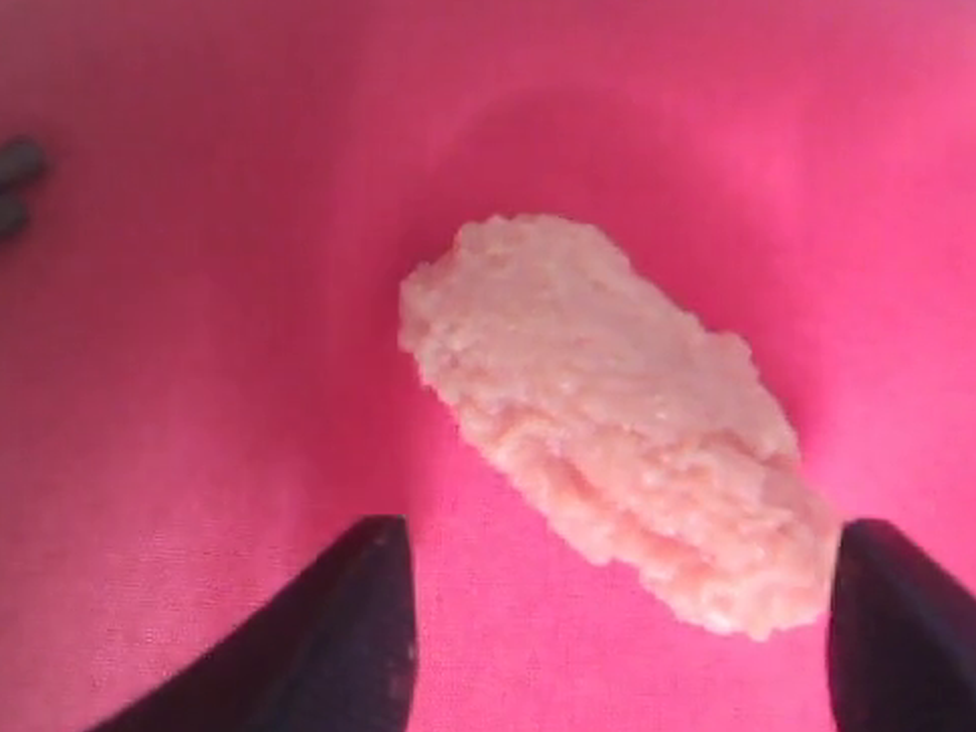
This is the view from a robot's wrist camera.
| the red cloth at pixel 222,376 target offset from the gripper tips | Left by 50 millimeters, up by 20 millimeters and forward by 16 millimeters |
